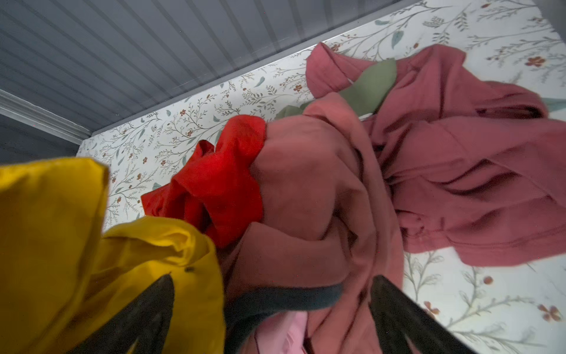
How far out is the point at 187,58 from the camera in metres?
0.462

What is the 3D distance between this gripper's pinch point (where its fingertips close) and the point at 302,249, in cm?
5.0

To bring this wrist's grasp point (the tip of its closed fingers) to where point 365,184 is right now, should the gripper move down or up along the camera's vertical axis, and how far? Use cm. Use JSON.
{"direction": "up", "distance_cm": 4.2}

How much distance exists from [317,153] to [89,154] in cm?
79.1

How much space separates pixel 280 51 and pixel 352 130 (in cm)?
34.8

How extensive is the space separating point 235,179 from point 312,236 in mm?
72

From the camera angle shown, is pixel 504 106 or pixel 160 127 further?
pixel 160 127

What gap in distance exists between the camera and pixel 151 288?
0.262 feet

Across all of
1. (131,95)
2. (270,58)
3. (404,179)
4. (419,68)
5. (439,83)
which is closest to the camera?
(404,179)

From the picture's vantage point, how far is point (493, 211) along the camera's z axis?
0.181 meters

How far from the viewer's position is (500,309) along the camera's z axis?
176 mm

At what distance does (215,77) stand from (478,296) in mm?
576

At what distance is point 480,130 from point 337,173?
124 millimetres

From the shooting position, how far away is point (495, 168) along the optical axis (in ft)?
0.549

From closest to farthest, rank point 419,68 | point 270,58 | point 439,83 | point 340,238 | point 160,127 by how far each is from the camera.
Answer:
point 340,238
point 439,83
point 419,68
point 270,58
point 160,127

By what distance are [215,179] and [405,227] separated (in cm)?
19.5

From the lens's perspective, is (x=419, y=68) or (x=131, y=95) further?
(x=131, y=95)

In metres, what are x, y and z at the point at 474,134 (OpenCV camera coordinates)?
(0.159, -0.028, 0.156)

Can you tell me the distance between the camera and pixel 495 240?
17.8 cm

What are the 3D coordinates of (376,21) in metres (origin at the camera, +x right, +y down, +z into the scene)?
(0.173, -0.238, 0.333)

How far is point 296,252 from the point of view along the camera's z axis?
0.461ft

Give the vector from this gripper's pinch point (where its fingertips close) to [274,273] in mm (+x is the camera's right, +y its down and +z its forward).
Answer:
(2, 19, 52)

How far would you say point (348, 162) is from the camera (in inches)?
6.02

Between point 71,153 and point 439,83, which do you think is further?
point 71,153

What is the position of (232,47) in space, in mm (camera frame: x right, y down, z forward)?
(-90, -258, 435)

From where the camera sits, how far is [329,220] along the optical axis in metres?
0.147

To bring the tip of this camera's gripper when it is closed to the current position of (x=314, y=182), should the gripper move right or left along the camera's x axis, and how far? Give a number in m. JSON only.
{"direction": "right", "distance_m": 0.032}
